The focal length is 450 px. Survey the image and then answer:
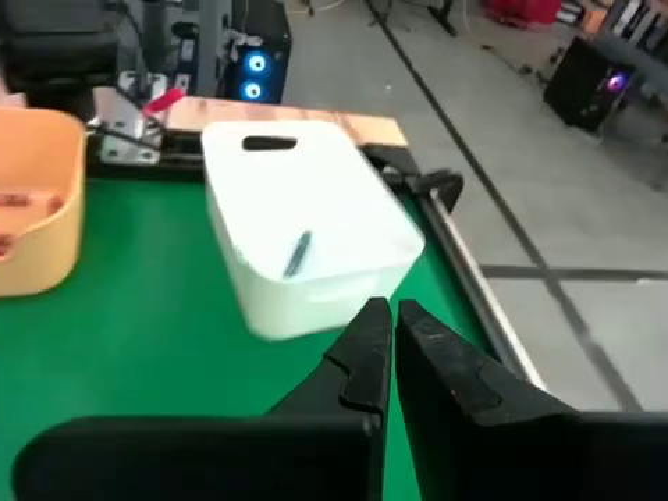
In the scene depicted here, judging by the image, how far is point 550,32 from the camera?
15.154 ft

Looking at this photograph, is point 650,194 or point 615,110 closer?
point 650,194

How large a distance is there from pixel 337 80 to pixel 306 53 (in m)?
0.387

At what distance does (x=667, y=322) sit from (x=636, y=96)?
212.3cm

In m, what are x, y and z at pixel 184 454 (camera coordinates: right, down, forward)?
(-0.011, 0.015, 0.034)

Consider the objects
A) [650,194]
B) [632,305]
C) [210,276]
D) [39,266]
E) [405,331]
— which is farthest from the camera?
[650,194]

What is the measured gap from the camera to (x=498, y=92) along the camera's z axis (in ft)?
10.662

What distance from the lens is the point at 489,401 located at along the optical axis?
61 millimetres

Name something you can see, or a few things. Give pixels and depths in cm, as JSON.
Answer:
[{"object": "white tray", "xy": [312, 237], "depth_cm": 44.7}]

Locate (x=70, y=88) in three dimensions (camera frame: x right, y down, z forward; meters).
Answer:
(-0.229, -0.141, 0.402)

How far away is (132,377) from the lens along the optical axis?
1.038 feet

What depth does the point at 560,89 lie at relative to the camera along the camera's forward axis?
10.270 ft

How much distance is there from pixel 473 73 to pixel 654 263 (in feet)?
6.729

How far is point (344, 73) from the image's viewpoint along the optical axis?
112.45 inches

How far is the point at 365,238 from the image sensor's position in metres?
0.415

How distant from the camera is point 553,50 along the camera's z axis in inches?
164.47

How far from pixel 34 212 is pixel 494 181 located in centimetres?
218.9
